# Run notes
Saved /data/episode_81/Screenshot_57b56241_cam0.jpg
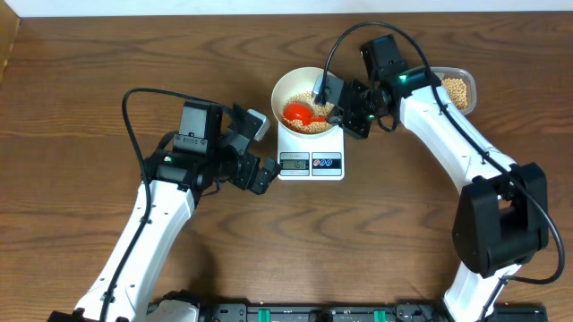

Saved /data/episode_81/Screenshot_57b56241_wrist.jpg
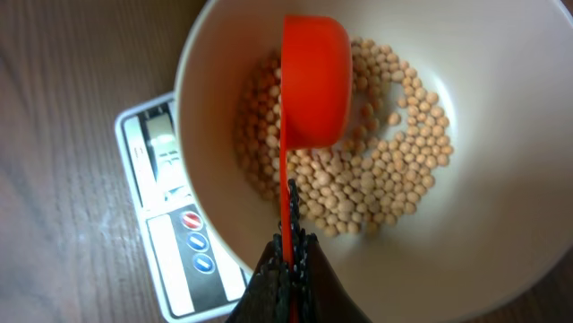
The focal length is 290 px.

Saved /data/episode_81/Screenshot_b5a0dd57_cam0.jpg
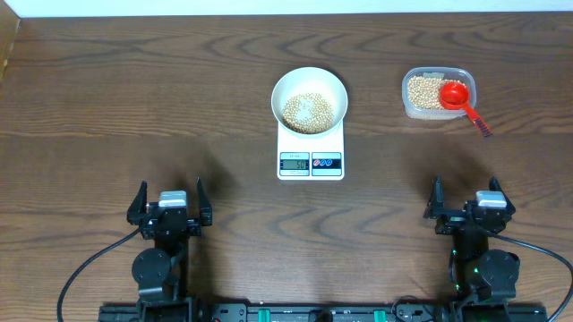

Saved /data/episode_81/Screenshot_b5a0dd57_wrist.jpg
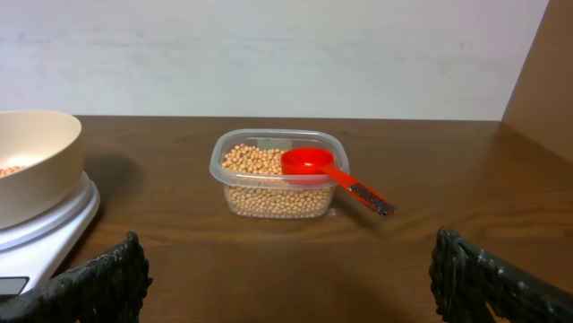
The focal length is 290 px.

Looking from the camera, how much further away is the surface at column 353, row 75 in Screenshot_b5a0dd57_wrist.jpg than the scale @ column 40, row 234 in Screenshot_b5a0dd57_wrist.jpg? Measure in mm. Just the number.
307
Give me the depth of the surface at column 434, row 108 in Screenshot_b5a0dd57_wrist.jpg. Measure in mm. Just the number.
635
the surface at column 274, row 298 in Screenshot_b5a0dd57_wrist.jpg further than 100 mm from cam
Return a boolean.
True
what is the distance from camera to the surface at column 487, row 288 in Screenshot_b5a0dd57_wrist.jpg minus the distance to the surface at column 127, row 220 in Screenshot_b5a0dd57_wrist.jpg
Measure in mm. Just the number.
-275
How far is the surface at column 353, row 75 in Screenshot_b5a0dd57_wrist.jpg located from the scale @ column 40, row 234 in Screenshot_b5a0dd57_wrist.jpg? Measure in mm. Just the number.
542
